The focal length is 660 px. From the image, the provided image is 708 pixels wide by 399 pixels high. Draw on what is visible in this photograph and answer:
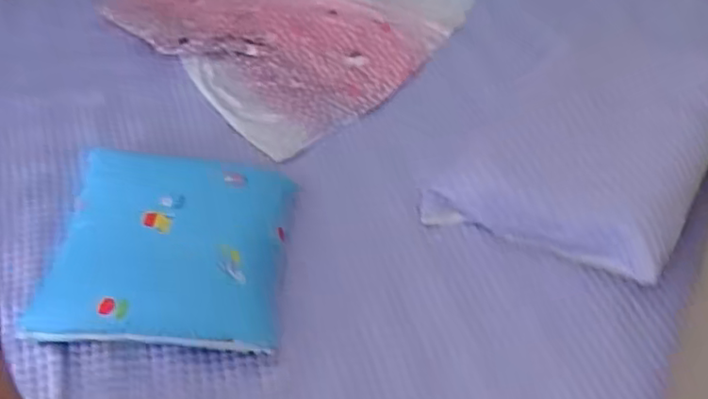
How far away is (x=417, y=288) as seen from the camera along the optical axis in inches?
48.75

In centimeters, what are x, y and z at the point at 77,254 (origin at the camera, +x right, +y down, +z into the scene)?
(-47.8, 9.5, 114.0)

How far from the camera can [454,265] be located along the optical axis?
1.220 meters

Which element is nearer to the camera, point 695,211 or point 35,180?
point 695,211

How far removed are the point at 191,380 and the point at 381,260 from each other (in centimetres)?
46.8

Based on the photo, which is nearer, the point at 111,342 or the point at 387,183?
the point at 111,342

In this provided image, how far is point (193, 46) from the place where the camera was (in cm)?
166.8

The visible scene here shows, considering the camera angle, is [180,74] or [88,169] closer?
[88,169]

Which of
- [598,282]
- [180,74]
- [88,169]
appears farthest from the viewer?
[180,74]

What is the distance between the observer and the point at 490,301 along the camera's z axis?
1.173 m

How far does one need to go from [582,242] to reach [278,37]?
104.8cm

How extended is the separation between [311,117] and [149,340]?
71.4 centimetres

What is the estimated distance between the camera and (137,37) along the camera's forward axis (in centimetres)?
170.6

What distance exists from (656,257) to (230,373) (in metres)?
0.695

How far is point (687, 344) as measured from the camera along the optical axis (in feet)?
3.322

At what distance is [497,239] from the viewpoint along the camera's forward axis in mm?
1218

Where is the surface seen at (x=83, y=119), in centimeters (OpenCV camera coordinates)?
(-58.8, -17.4, 143.2)

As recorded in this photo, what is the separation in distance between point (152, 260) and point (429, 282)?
1.633ft

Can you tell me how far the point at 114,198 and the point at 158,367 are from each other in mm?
327

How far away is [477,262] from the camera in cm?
120.5

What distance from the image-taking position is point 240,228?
3.647 feet

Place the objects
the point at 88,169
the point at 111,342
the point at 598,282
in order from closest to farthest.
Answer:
the point at 111,342
the point at 598,282
the point at 88,169

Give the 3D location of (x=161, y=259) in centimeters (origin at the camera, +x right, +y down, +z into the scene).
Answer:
(-31.9, 10.0, 109.3)
